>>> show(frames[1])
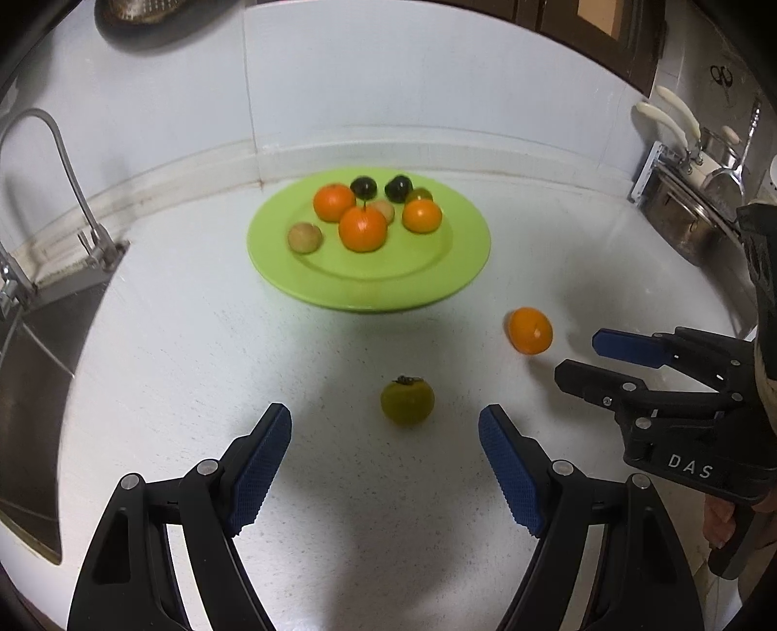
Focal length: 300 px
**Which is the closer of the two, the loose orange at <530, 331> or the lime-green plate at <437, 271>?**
loose orange

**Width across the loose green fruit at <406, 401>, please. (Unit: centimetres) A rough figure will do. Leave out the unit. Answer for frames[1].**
3

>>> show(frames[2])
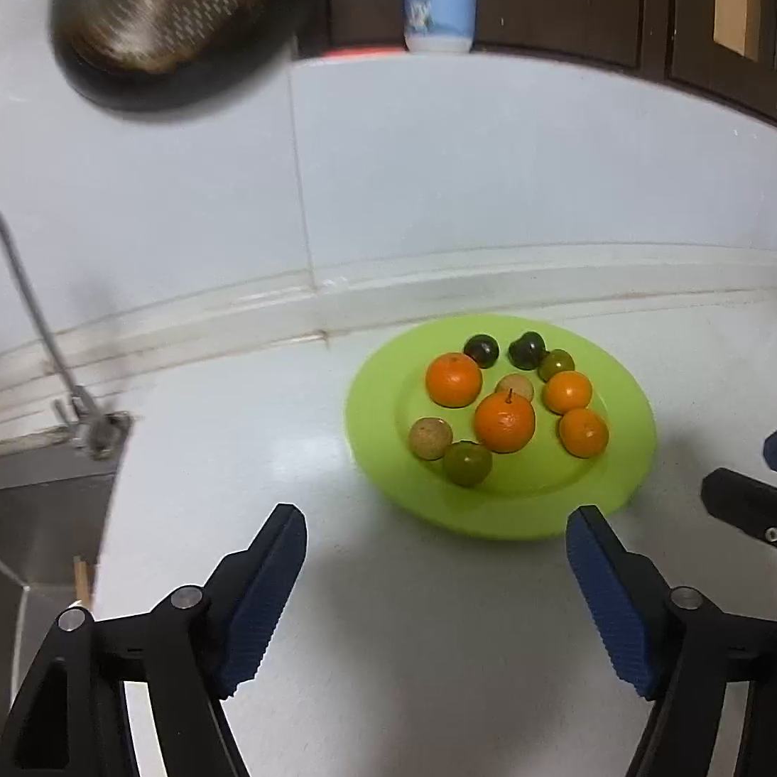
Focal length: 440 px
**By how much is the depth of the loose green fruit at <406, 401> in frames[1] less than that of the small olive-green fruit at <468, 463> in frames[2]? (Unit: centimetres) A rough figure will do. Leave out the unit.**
10

